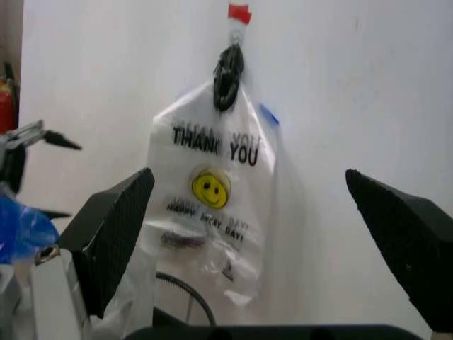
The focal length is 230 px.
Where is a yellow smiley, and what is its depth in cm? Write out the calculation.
Position in the image: (211, 184)
Endpoints: (195, 178), (228, 198)
Size in pixels = √((228 - 195)² + (198 - 178)²) = 39 px
Physical size ≈ 9.8 cm
Distance from the camera = focal length · physical size / size in pixels = 230 · 9.8 / 39 = 57.8 cm
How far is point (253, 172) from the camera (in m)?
0.498
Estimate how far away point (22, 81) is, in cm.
81.2
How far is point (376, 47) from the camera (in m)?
0.473
